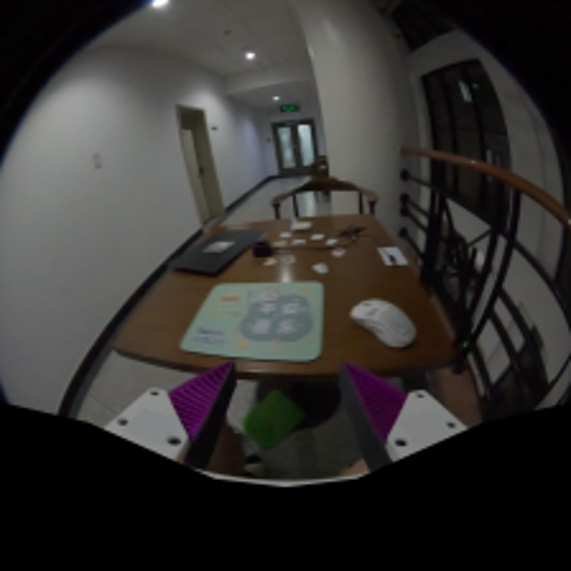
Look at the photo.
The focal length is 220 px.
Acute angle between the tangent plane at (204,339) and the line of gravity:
89 degrees
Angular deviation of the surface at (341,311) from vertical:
90 degrees
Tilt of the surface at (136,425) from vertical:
60 degrees
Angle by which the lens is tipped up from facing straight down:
56 degrees
